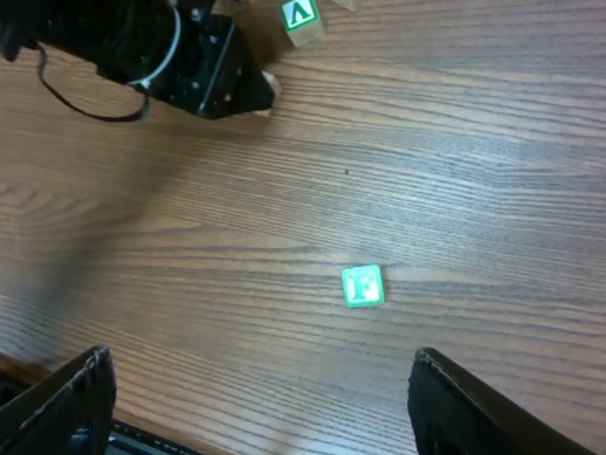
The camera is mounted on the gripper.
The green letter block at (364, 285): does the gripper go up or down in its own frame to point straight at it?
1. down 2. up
1. down
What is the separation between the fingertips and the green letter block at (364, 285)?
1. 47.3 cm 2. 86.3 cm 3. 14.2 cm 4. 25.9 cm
4. 25.9 cm
